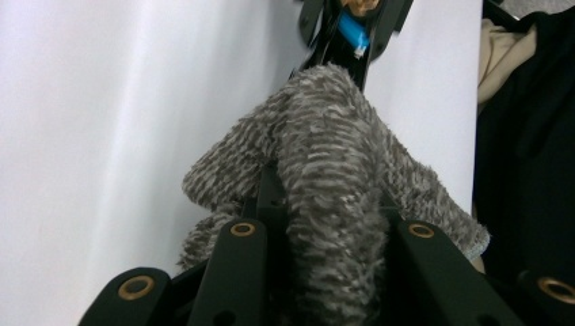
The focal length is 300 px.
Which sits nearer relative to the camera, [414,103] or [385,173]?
[385,173]

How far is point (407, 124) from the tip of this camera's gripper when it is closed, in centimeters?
11.2

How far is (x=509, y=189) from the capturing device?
249 mm

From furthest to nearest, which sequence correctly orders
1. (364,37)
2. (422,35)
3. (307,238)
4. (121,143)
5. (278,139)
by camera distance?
(422,35), (121,143), (364,37), (278,139), (307,238)

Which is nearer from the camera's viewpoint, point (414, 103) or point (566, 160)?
point (414, 103)

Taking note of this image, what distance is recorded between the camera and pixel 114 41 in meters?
0.184

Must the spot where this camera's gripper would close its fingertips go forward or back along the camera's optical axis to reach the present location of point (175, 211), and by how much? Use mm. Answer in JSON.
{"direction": "forward", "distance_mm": 65}

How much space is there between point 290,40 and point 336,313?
0.173 metres

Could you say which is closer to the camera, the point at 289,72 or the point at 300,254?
the point at 300,254

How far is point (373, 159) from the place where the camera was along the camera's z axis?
78 mm

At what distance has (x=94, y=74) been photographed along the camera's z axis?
0.181m

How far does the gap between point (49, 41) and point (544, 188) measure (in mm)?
369

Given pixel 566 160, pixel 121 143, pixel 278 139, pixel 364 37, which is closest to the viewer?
pixel 278 139

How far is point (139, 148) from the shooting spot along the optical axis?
0.591 feet

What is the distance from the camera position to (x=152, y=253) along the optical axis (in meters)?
0.176

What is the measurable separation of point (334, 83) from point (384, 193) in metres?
0.034

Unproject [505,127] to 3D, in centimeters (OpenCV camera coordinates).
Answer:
(20.2, -3.4, 27.1)

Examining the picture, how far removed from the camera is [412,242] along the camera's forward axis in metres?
0.065

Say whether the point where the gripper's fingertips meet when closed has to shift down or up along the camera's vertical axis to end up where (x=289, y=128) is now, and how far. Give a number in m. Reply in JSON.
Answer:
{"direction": "up", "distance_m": 0.017}

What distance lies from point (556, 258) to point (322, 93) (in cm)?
26.5

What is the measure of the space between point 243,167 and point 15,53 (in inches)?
7.32

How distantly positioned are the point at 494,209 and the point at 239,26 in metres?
0.265

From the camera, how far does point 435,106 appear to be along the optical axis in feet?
0.647

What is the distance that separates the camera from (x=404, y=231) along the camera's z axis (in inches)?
2.73

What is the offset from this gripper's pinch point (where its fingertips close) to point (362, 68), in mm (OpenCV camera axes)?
(22, -47, 9)

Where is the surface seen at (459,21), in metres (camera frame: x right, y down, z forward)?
(0.119, -0.099, 0.203)

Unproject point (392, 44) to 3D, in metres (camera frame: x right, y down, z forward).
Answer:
(0.071, -0.080, 0.198)
